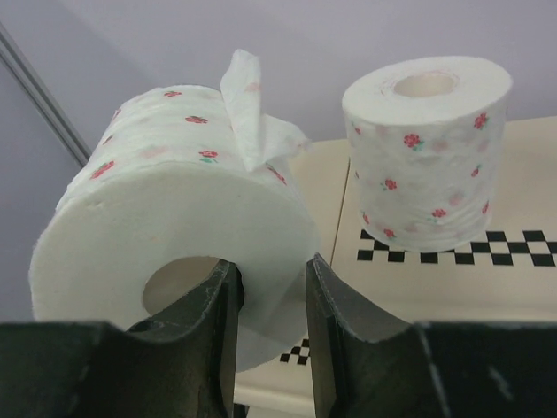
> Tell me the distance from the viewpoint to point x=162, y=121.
5.2 inches
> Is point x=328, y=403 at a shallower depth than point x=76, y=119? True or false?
True
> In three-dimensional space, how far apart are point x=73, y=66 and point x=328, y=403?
29.2 inches
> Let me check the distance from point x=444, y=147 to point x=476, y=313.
4.3 inches
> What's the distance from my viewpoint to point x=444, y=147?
8.3 inches
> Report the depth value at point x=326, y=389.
3.0 inches
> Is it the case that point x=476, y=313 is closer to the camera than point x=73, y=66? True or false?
True
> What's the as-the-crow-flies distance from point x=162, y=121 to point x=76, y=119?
28.6 inches
